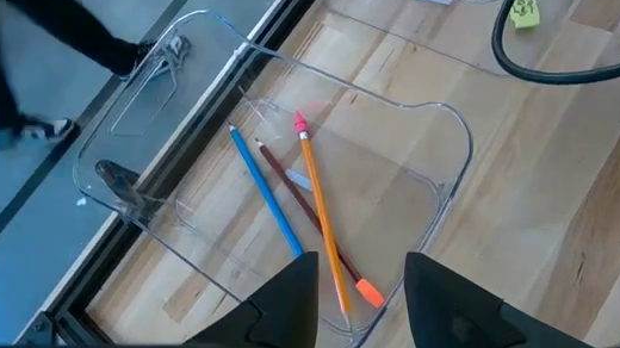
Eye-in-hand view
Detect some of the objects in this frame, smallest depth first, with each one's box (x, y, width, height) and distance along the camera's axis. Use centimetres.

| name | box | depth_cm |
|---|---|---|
| dark red pencil | [255, 139, 130, 168] | 30.7 |
| orange pencil | [294, 111, 58, 218] | 36.4 |
| blue pencil | [229, 125, 75, 131] | 38.0 |

